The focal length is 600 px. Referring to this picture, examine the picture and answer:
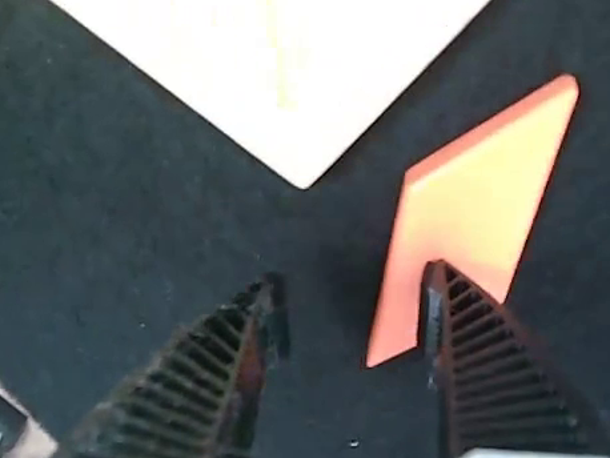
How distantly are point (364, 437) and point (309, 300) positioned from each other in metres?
0.048

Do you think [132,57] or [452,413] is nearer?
[452,413]

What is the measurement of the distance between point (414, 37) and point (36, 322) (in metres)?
0.118

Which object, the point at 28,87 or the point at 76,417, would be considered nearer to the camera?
the point at 28,87

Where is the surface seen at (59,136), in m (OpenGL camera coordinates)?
(-0.052, 0.020, -0.134)

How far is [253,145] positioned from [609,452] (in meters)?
0.081

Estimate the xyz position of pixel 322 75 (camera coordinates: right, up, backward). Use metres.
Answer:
(0.003, 0.029, -0.114)

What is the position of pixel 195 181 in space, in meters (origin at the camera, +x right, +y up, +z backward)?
(-0.024, 0.010, -0.135)

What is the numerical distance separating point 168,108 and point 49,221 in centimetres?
4.2

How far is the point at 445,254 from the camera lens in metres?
0.130

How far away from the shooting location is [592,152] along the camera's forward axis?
0.386 feet

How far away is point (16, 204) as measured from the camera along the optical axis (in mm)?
144

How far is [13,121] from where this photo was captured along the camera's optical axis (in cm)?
13.4

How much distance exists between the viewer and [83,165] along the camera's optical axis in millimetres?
137

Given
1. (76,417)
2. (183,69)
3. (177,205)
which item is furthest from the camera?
(76,417)

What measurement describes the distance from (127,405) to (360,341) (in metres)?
0.069

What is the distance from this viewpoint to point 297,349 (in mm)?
154

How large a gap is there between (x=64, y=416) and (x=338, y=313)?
0.086m

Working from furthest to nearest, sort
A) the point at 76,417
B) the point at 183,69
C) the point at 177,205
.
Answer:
the point at 76,417 → the point at 177,205 → the point at 183,69

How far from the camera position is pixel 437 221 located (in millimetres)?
127

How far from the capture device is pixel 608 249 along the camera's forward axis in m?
0.127

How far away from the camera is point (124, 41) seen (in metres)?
0.116

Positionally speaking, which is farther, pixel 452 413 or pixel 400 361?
pixel 400 361
